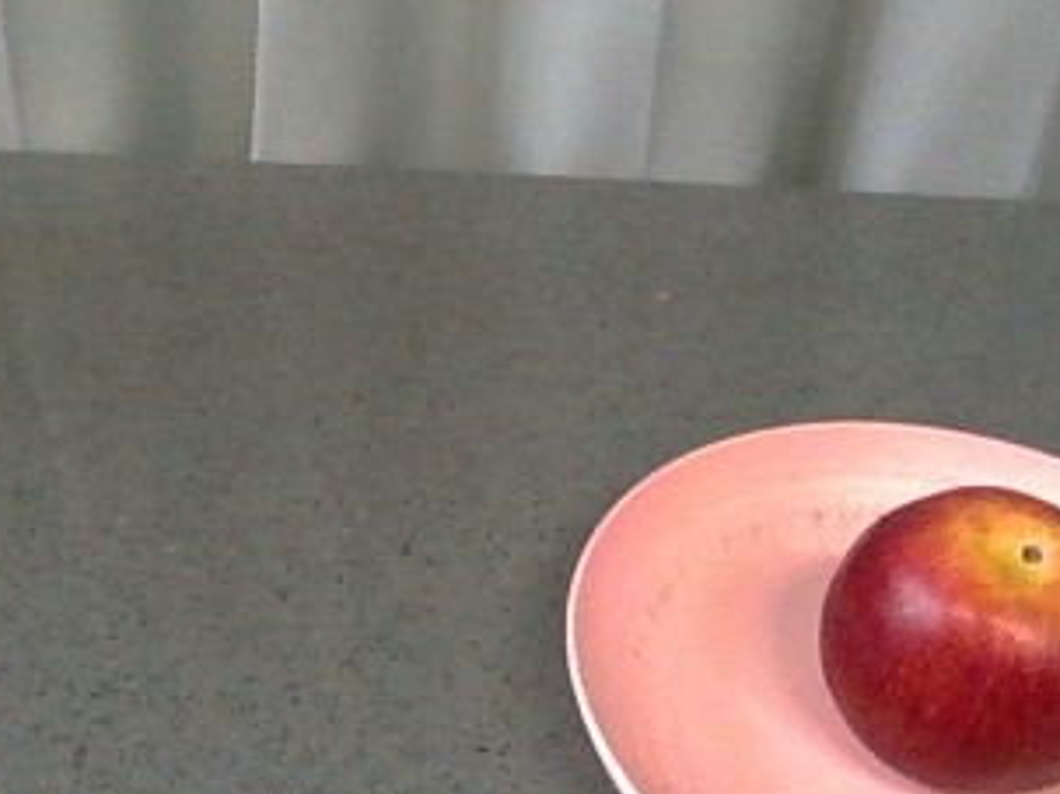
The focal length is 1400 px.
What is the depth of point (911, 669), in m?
0.36
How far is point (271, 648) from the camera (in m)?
0.43
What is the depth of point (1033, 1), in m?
0.67
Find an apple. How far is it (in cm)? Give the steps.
Position in the image: (970, 610)
Edges: (935, 787), (1006, 491)
Apparent size = √((1006 - 935)² + (787 - 491)²) = 304 px
Actual size ≈ 8.0 cm
Distance from the camera = focal length · actual size / apparent size = 1400 · 8.0 / 304 = 36.8 cm
